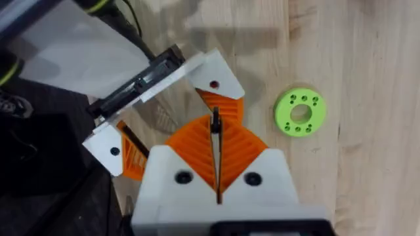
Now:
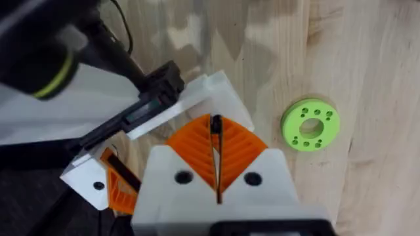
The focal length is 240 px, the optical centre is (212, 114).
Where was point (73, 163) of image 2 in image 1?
[93, 131]
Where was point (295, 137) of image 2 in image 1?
[287, 123]
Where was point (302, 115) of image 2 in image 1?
[292, 102]
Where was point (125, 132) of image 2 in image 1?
[138, 94]
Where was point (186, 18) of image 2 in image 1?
[183, 23]
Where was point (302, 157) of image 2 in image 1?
[296, 144]
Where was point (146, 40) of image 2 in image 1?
[149, 42]
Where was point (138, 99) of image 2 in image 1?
[148, 65]
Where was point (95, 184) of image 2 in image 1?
[112, 150]
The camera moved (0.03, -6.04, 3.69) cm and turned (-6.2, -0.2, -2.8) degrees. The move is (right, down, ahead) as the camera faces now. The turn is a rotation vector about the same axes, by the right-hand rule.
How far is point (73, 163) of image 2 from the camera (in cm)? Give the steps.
In image 1: (93, 131)
Lens distortion: small
Without the rotation = (93, 131) rotated by (6.2, 0.2, 2.8) degrees = (94, 99)
Disparity in y = 99 - 163 = -64 px
Pixels from centre = 99 - 114 = -15 px
Depth = (focal length * move down - pixels from centre * move ahead) / disparity = (240 * (-6.04) - (-15) * 3.69) / (-64) = (-1449.6 - (-55.35)) / (-64) = -1394.25 / (-64) = 21.8 cm
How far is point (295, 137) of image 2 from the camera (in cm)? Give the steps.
In image 1: (287, 123)
Lens distortion: small
Without the rotation = (287, 123) rotated by (6.2, 0.2, 2.8) degrees = (288, 101)
Disparity in y = 101 - 137 = -36 px
Pixels from centre = 101 - 114 = -13 px
Depth = (focal length * move down - pixels from centre * move ahead) / disparity = (240 * (-6.04) - (-13) * 3.69) / (-36) = (-1449.6 - (-47.97)) / (-36) = -1401.63 / (-36) = 38.9 cm
